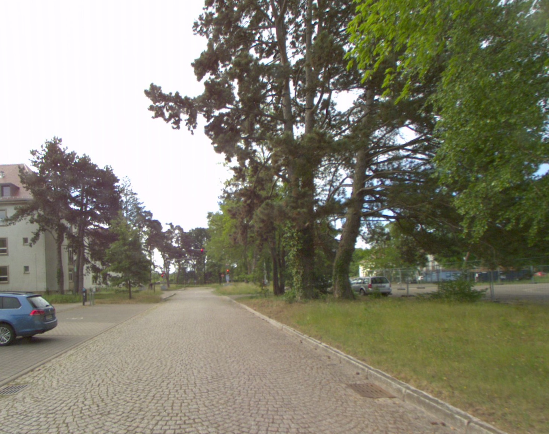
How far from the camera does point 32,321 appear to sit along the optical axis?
769 centimetres

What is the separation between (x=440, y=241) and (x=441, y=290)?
669 cm

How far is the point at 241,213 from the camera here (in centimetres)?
1814

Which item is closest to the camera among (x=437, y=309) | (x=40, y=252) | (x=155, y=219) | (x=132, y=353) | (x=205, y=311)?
(x=132, y=353)

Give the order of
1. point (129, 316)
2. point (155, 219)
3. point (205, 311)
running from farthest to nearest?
point (155, 219), point (205, 311), point (129, 316)

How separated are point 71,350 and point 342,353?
688 cm

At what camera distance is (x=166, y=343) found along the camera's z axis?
8471 mm

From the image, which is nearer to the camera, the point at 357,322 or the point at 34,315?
the point at 34,315

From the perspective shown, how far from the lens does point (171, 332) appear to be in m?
10.3

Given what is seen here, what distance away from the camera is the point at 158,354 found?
23.4 ft

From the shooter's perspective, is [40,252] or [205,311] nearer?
[205,311]

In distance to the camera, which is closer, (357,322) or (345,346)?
(345,346)

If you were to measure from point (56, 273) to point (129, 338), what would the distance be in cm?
3698

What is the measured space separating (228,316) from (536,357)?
11.3 meters

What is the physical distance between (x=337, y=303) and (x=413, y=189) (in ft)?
18.3

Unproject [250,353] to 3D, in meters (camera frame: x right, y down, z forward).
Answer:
(-0.54, 3.11, 7.53)

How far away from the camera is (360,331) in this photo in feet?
29.0

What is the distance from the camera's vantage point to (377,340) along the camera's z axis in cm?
693

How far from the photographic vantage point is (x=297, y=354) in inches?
303

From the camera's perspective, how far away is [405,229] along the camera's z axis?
2100 cm

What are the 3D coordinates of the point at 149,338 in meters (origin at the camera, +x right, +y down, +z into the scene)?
(-3.75, 3.61, 9.39)

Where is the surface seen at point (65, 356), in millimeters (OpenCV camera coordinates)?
(-5188, 3392, 7180)

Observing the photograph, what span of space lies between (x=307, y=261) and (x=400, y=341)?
30.4ft
